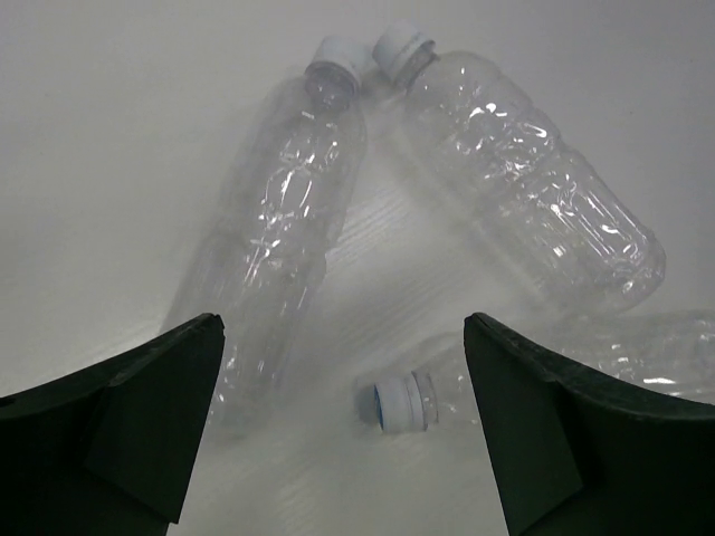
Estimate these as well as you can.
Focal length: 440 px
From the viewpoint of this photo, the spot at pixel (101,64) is 25 centimeters away.
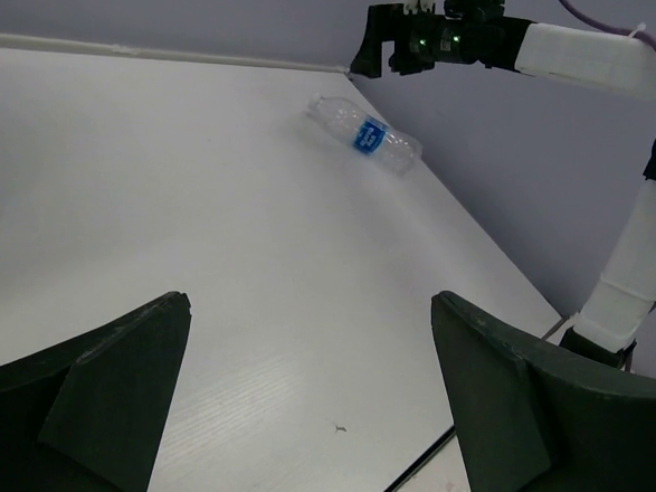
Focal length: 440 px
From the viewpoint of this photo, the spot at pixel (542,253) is 83 centimeters away.
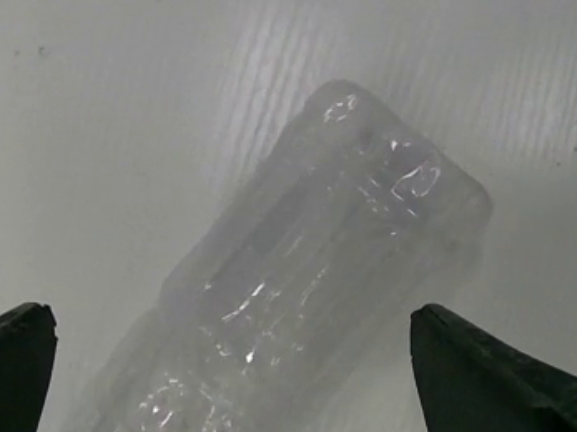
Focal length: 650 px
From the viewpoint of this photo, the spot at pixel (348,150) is 25 centimeters away.
